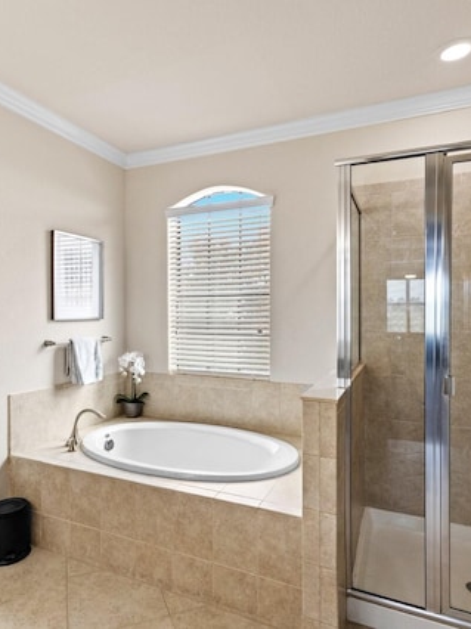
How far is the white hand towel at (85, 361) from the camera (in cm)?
287.9
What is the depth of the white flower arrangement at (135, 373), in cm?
331.8
